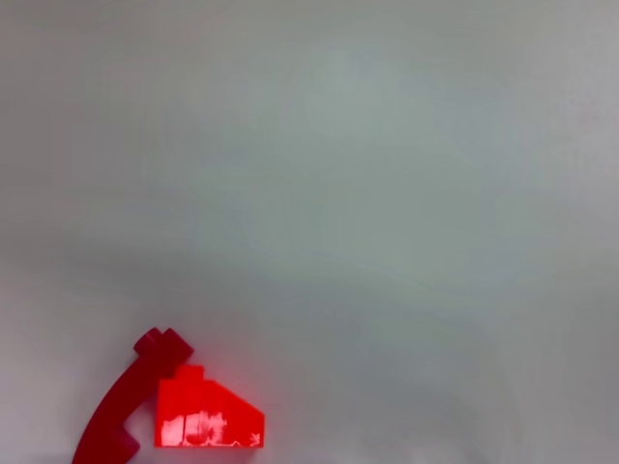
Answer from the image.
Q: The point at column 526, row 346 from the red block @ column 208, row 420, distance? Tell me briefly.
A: Close to 10.7cm.
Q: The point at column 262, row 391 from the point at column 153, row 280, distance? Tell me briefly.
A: Close to 4.9cm.
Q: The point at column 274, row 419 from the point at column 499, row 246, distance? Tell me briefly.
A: Close to 9.6cm.
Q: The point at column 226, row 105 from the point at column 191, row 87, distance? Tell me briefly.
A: Close to 1.4cm.
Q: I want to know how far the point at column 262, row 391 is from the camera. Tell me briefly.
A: Roughly 18.6cm.
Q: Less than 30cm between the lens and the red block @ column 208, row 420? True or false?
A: true
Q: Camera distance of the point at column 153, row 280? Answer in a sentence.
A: It's 18.9cm away.
